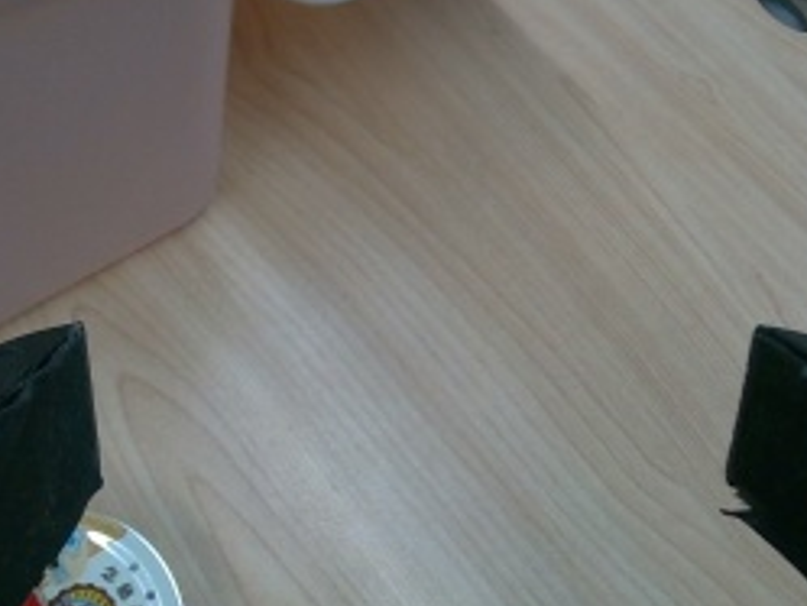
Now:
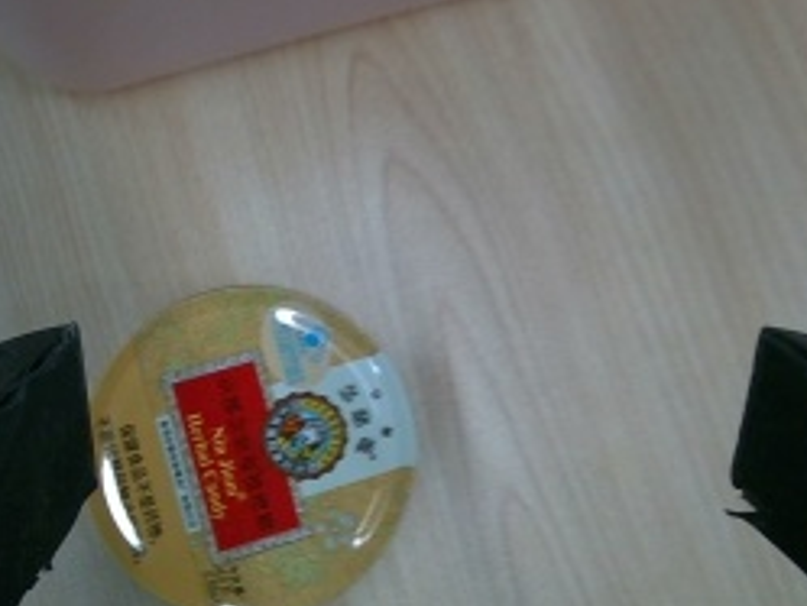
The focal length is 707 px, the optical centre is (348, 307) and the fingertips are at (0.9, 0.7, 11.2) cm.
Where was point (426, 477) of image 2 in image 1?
out of view
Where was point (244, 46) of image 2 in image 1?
out of view
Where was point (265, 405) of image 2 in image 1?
out of view
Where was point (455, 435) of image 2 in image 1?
[231, 579]
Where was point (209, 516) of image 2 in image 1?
out of view
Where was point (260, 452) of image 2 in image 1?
out of view
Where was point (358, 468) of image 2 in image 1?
out of view
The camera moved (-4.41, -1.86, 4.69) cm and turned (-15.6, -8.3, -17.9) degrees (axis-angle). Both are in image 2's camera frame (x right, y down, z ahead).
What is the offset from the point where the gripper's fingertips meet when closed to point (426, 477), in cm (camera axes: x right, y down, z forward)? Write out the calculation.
Same point in image 1: out of view, so can't triangulate
Estimated depth: about 17.5 cm
Right of the camera = (x - centre x) * depth / focal length = (426 - 348) * 17.5 / 707 = 1.9 cm
Down from the camera = (y - centre y) * depth / focal length = (477 - 307) * 17.5 / 707 = 4.2 cm
From the fingertips = (right, down, depth) - fingertips = (1.9, 4.2, 17.5) - (0.9, 0.7, 11.2) = (1.0, 3.5, 6.3) cm
Between the fingers? no
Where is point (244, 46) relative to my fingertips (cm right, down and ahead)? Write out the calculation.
Same point in image 1: out of view, so can't triangulate
Estimated depth: about 17.0 cm
Right of the camera = (x - centre x) * depth / focal length = (244 - 348) * 17.0 / 707 = -2.5 cm
Down from the camera = (y - centre y) * depth / focal length = (46 - 307) * 17.0 / 707 = -6.3 cm
From the fingertips = (right, down, depth) - fingertips = (-2.5, -6.3, 17.0) - (0.9, 0.7, 11.2) = (-3.4, -7.0, 5.8) cm
Between the fingers? no
